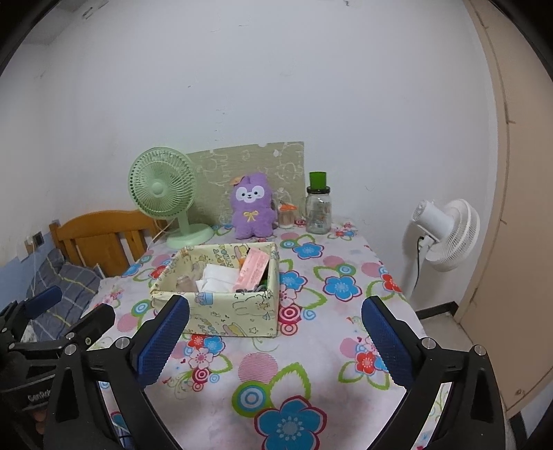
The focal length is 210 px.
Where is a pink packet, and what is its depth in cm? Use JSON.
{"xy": [252, 271], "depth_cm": 37.1}
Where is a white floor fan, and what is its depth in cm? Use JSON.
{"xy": [452, 228], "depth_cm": 56.3}
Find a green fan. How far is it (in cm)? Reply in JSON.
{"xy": [162, 180], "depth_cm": 50.6}
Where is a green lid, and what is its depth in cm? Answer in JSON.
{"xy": [317, 178], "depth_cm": 59.2}
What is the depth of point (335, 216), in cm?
78.1
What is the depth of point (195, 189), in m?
0.564
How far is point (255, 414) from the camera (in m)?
0.196
